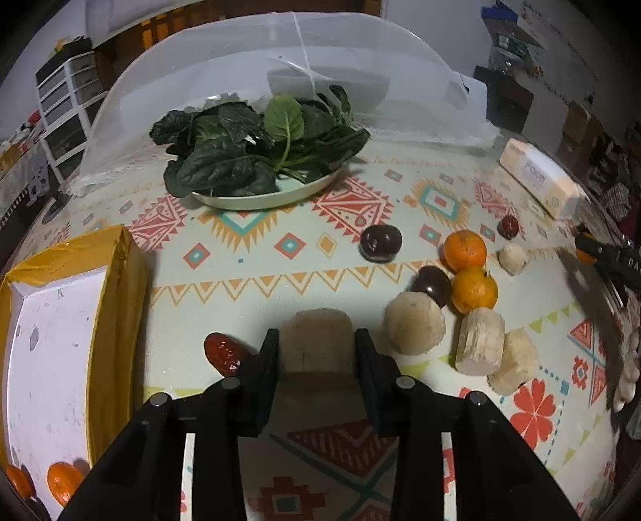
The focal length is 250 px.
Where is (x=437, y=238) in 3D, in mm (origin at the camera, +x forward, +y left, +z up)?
(183, -97, 27)

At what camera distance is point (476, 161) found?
0.290 m

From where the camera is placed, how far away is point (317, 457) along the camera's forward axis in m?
0.094

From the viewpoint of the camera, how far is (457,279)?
13.1 centimetres

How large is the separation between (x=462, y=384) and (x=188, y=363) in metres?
0.158

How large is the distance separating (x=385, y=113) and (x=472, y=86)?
75.5 cm

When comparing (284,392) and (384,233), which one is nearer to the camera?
(284,392)

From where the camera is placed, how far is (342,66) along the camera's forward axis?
0.290 metres

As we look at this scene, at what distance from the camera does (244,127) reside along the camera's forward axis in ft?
0.538

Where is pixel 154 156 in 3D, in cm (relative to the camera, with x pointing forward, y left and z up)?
(26.7, 23.6, 16.6)

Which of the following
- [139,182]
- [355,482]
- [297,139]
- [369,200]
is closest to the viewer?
[355,482]

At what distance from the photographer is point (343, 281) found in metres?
0.155

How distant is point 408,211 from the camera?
201 mm

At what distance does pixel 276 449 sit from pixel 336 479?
0.109 ft

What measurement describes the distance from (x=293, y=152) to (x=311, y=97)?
9.9 cm

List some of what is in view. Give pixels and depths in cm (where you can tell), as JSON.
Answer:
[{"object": "red date", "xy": [222, 353], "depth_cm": 10.9}, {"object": "yellow-rimmed box", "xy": [116, 289], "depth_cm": 10.6}, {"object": "white mesh food cover", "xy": [280, 60]}, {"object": "pale sugarcane chunk", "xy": [318, 342], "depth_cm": 9.8}, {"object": "counter", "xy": [256, 256], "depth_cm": 16.6}]

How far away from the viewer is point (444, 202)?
214 mm

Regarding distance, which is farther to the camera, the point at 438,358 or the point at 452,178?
the point at 452,178
